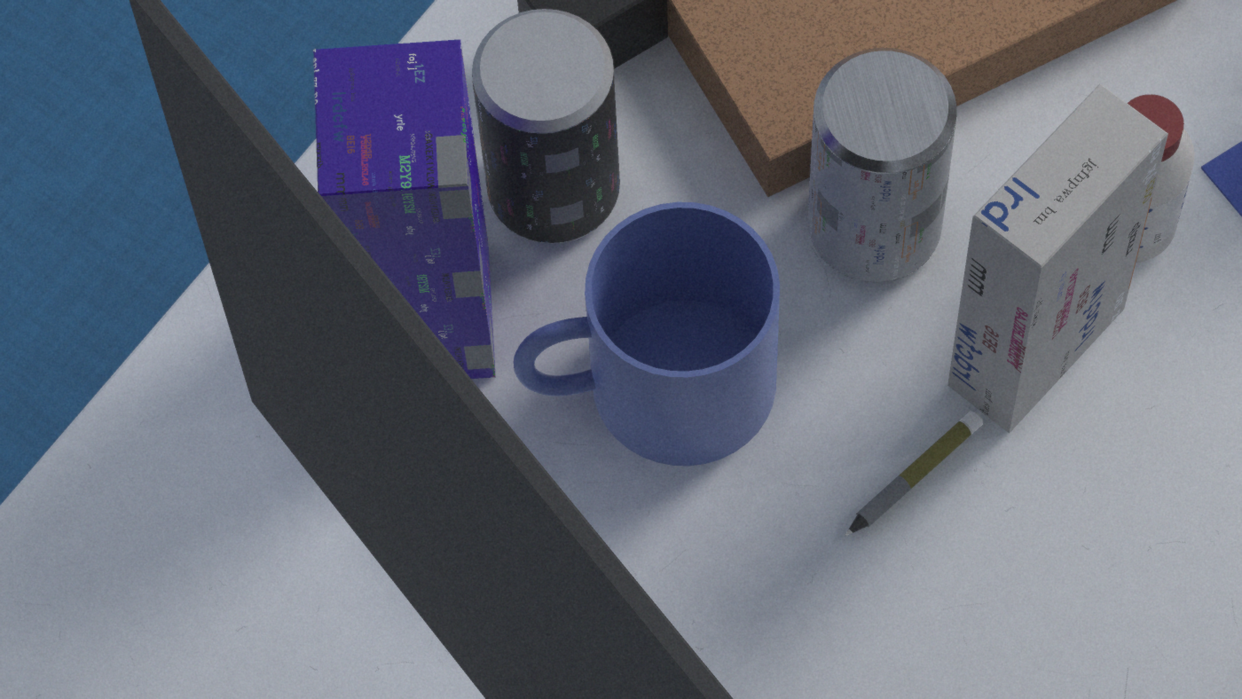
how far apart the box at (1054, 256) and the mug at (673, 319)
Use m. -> 0.25 m
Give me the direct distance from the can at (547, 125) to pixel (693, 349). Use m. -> 0.15 m
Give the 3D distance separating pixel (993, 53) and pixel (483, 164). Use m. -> 0.26 m
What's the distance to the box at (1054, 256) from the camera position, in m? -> 1.47 m
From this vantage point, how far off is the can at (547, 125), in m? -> 1.56 m
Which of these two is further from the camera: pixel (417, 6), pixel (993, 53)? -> Pixel (417, 6)
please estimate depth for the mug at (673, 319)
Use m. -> 1.65 m
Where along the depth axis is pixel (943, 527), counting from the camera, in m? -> 1.60 m
